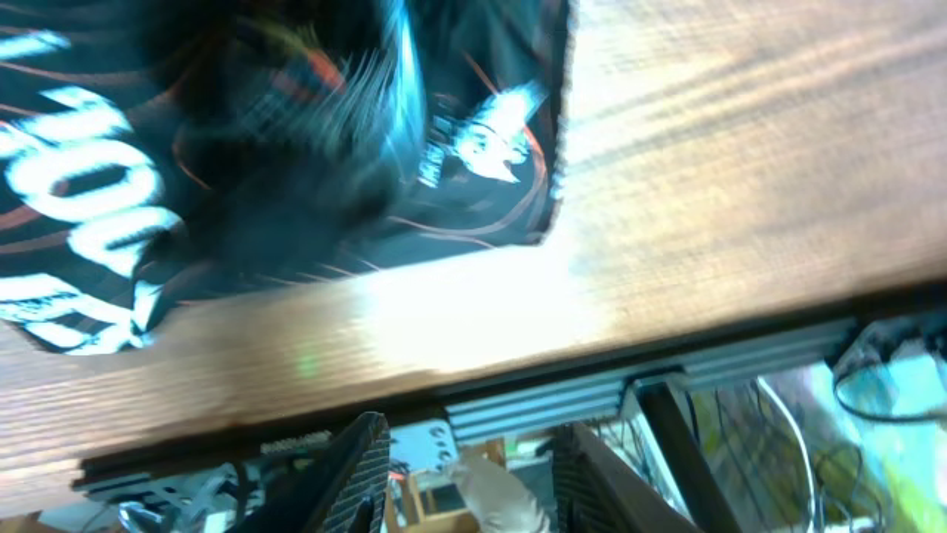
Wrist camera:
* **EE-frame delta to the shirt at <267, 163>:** 76 millimeters to the left, 29 millimeters up, 103 millimeters forward.
